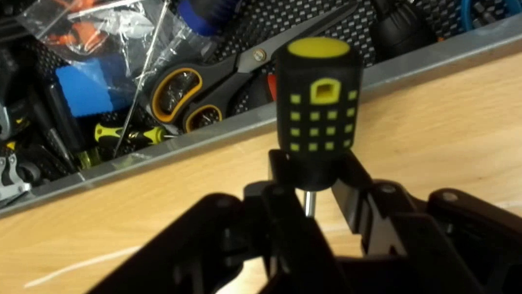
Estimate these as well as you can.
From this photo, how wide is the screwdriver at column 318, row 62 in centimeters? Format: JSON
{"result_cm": 3.0}
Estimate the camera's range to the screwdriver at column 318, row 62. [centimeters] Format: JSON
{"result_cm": 12.5}
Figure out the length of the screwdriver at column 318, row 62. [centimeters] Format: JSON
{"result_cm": 6.2}
